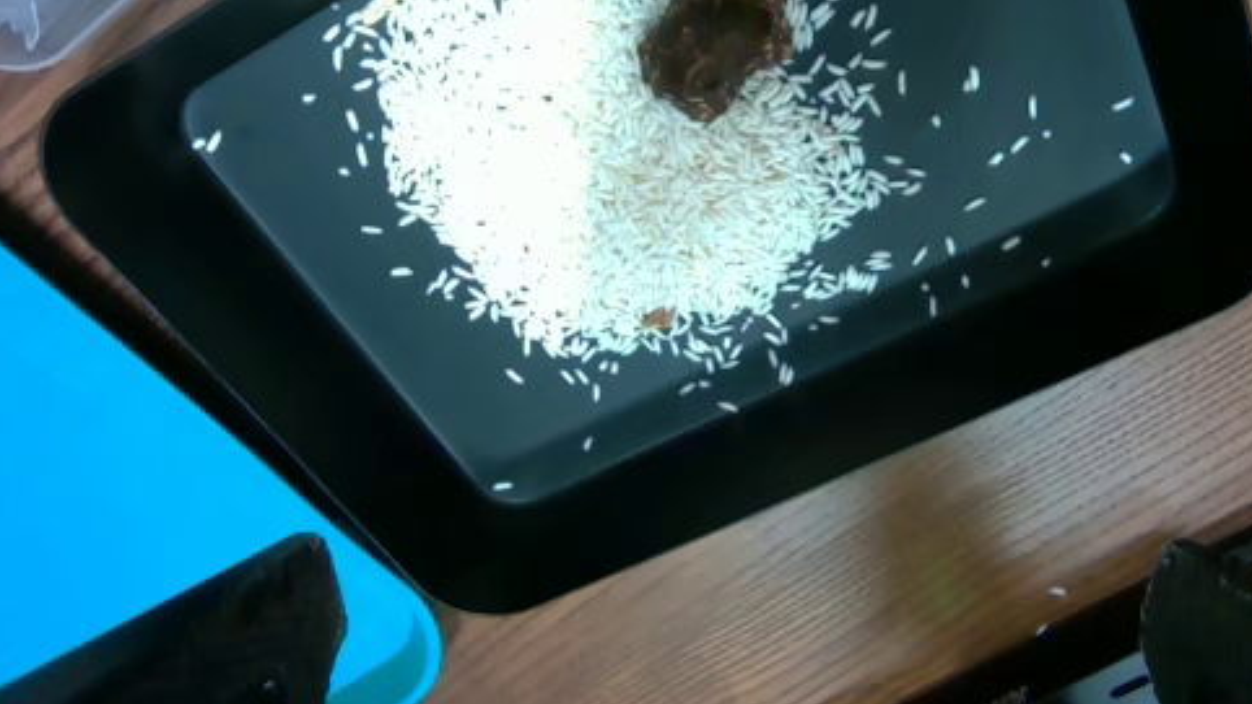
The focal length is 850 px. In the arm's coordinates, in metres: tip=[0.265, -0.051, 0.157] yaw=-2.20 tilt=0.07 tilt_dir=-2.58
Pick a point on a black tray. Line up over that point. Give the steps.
Black tray: at (1157, 229)
Spot straight below the gripper: (705, 150)
Gap right in the picture ≈ 0.137 m
Gap up in the picture ≈ -0.027 m
Picture right, in the arm's axes = (cos(yaw), sin(yaw)) = (cos(-2.20), sin(-2.20)) = (-0.589, -0.808)
Picture up, in the arm's axes = (-sin(yaw), cos(yaw)) = (0.808, -0.589)
Move = gap right × picture right + gap up × picture up = 0.137 × (-0.589, -0.808) + (-0.027) × (0.808, -0.589) = (-0.103, -0.095) m
Goal = tip + move = (0.265, -0.051) + (-0.103, -0.095) = (0.162, -0.146) m
Distance to move = √((-0.103)² + (-0.095)²) = 0.140 m
Lined up before the move (within 0.02 m)? 0.140 ≥ 0.02, so no
